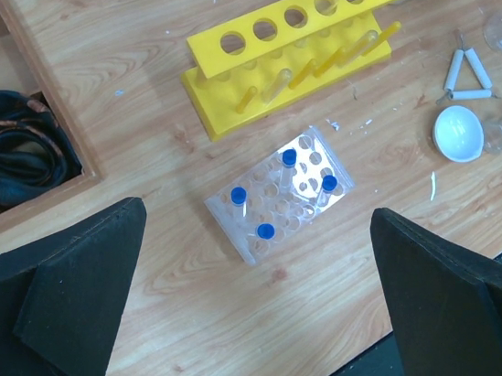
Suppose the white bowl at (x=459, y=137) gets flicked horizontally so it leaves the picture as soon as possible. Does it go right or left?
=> Right
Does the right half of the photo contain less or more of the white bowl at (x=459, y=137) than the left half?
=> More
